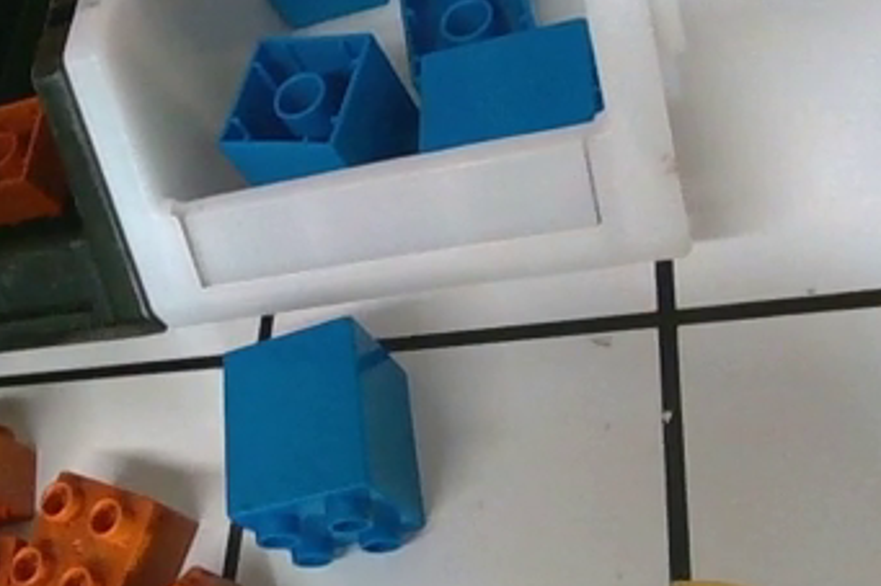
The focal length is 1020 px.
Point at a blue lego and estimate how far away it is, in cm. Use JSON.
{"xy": [321, 445], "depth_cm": 20.5}
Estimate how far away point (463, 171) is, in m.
0.205
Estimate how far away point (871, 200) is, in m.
0.209
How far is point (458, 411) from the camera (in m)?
0.229
